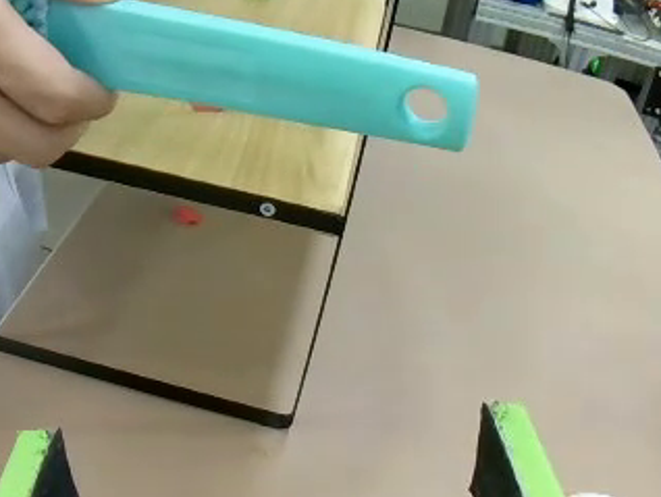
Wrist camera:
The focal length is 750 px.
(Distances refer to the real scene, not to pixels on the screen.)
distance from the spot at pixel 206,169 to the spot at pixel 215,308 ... 18.2 cm
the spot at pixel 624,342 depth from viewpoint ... 59.8 cm
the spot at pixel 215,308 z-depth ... 53.5 cm
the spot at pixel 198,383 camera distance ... 47.5 cm
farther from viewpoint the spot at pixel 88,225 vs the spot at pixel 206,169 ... The spot at pixel 88,225
